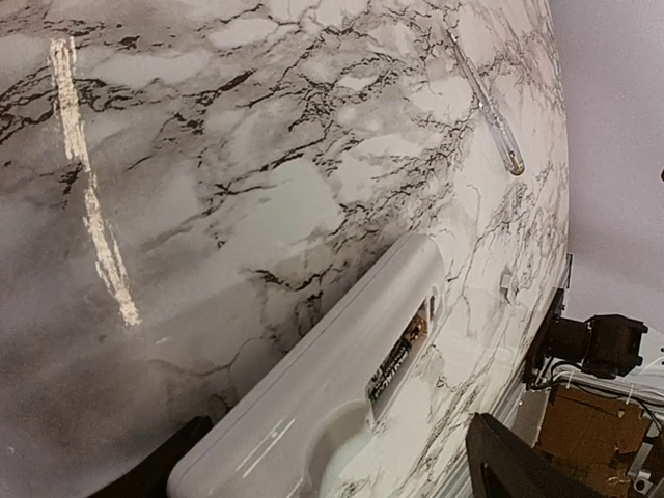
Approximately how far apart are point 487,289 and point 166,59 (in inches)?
9.50

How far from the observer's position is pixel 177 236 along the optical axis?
8.4cm

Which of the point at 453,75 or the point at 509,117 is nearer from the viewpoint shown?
the point at 453,75

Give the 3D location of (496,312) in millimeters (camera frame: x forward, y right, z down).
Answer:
(267, 130, 47)

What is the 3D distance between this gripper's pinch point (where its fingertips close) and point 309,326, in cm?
4.2

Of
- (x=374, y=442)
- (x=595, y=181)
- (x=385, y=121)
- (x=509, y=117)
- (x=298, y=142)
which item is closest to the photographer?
(x=298, y=142)

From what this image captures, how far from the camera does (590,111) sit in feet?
1.504

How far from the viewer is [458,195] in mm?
189

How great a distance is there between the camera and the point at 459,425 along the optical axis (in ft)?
0.828

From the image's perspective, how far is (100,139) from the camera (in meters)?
0.066

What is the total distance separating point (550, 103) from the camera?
36.6cm

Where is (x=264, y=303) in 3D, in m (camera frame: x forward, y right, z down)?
(0.106, -0.023, 0.015)

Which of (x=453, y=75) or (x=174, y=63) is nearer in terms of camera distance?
(x=174, y=63)

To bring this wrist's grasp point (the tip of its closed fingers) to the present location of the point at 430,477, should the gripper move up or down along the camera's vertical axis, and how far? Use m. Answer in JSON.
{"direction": "down", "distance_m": 0.121}

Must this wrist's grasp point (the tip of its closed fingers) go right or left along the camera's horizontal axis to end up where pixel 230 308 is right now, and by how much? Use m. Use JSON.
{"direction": "left", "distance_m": 0.032}

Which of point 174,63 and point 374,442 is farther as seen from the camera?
point 374,442

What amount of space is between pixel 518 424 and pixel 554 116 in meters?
0.456

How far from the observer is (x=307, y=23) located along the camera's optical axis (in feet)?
0.331

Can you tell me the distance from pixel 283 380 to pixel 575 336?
1.593 ft

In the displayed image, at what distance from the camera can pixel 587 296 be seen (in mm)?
589

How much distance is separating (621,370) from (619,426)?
2.224 meters

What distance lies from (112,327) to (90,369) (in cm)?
1.3

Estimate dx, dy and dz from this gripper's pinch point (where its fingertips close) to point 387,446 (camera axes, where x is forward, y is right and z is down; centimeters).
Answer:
(8.1, 2.6, 5.3)

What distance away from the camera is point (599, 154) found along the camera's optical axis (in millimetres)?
477

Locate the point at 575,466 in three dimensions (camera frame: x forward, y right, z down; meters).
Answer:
(1.957, 1.841, 1.635)

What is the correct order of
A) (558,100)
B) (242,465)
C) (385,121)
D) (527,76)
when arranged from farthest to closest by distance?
(558,100) → (527,76) → (385,121) → (242,465)
